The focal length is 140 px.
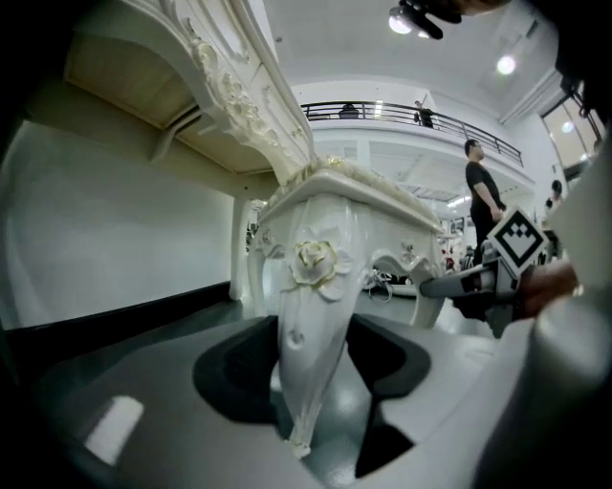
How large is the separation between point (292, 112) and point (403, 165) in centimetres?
406.2

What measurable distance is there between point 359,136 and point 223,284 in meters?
3.100

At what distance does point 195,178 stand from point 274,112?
0.349m

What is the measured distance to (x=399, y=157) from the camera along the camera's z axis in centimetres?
275.0

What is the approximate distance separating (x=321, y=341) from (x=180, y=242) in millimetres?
610

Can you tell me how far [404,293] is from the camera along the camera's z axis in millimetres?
902

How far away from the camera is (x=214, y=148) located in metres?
0.355

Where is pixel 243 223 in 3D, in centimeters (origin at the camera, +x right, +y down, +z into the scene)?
(-32.5, -10.8, 66.2)

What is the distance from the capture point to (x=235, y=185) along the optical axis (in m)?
0.578

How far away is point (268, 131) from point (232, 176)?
388 mm

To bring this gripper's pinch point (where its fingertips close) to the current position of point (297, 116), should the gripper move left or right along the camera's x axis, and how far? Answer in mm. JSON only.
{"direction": "left", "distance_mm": 46}

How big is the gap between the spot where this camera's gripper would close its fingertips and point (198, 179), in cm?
57.4

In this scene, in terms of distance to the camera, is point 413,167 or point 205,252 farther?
point 413,167

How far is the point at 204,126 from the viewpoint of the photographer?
18.1cm

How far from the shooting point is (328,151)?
112.39 inches

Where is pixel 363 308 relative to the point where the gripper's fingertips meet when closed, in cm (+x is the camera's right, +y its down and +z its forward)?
(29.9, 30.9, 65.2)

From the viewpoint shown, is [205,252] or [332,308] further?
[205,252]

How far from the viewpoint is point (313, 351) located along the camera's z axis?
7.0cm

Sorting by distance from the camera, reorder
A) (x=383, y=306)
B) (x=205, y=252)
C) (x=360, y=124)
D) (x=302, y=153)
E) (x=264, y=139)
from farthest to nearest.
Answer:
(x=360, y=124), (x=383, y=306), (x=205, y=252), (x=302, y=153), (x=264, y=139)

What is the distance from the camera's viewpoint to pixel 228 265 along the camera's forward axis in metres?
0.698

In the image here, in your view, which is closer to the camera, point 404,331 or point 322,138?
point 404,331

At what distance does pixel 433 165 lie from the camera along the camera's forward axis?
2.617m

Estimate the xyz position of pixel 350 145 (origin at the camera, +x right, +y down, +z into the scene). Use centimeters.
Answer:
(80.8, -200.6, 251.5)

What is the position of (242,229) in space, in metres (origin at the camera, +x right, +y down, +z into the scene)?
(-0.331, -0.075, 0.665)

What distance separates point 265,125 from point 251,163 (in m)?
0.262

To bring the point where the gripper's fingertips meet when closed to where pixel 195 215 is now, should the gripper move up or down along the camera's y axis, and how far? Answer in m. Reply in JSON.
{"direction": "up", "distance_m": 0.172}

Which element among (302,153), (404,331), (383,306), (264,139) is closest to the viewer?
(404,331)
